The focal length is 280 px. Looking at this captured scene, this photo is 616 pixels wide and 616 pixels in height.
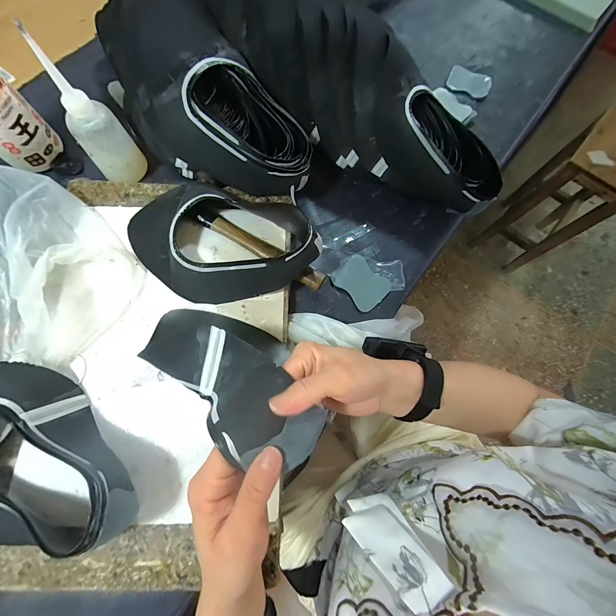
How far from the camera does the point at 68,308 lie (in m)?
0.35

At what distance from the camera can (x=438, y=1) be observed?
55.7 cm

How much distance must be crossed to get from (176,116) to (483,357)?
4.037 feet

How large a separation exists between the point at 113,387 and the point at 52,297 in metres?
0.14

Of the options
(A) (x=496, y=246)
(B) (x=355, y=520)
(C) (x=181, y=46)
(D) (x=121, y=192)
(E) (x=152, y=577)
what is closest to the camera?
(B) (x=355, y=520)

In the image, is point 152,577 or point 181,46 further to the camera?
point 181,46

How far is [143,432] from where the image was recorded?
0.33m

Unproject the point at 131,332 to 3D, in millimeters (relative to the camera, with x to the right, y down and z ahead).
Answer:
(-224, 31, 359)

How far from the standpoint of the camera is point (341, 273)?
40.1 cm

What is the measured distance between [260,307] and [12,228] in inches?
12.08

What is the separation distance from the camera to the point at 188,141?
373 millimetres

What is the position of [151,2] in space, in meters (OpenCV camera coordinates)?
(-0.194, -0.380, 0.352)

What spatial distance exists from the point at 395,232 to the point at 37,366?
48.9cm

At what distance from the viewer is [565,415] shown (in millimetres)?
263

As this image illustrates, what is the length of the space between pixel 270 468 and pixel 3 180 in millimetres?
486

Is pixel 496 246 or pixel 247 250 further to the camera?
pixel 496 246

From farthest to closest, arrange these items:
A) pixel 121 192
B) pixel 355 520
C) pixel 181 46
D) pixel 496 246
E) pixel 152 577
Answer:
1. pixel 496 246
2. pixel 121 192
3. pixel 181 46
4. pixel 152 577
5. pixel 355 520

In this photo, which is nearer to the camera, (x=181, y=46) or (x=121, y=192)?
(x=181, y=46)

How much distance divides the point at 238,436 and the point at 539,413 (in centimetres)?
28.5

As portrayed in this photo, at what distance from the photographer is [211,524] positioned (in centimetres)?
18.1

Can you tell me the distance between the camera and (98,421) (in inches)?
12.88

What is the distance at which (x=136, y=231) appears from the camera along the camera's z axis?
0.39 meters

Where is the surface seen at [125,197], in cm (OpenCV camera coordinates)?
(-26.6, -16.2, 41.4)
